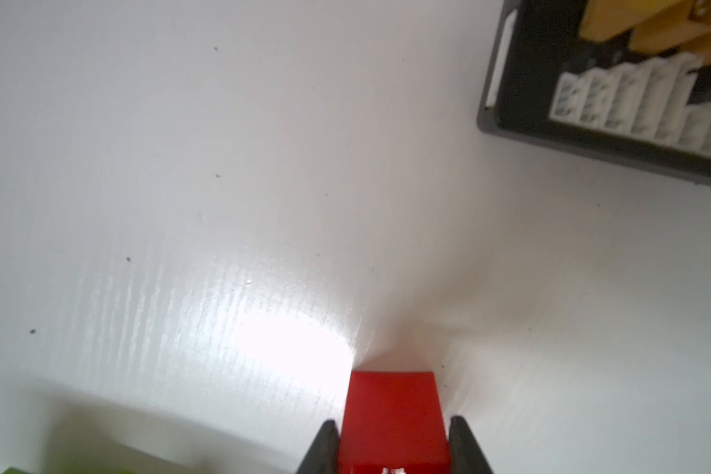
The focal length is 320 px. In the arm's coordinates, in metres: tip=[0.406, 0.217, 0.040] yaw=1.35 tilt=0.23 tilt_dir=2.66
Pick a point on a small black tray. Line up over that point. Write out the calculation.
Small black tray: at (668, 103)
Going straight down, the gripper lands at: (402, 445)
Error right in the picture ≈ 0.065 m
Error up in the picture ≈ 0.089 m
Picture right, in the arm's axes = (cos(yaw), sin(yaw)) = (cos(1.35), sin(1.35)) = (0.219, 0.976)
Picture up, in the arm's axes = (-sin(yaw), cos(yaw)) = (-0.976, 0.219)
Move = error right · picture right + error up · picture up = 0.065 · (0.219, 0.976) + 0.089 · (-0.976, 0.219) = (-0.073, 0.083) m
New position = tip + move = (0.406, 0.217) + (-0.073, 0.083) = (0.333, 0.300) m
Length of the move = √((-0.073)² + 0.083²) = 0.111 m
Lined up before moving (within 0.02 m)? 0.111 ≥ 0.02, so no
